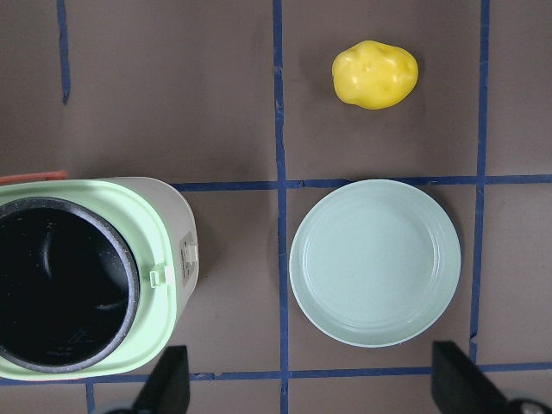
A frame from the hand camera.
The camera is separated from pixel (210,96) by 46 centimetres.
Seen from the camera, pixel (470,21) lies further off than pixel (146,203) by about 14 centimetres.
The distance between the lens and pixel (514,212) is 48 centimetres.
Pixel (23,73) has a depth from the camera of 46 centimetres.
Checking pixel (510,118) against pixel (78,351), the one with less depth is pixel (78,351).
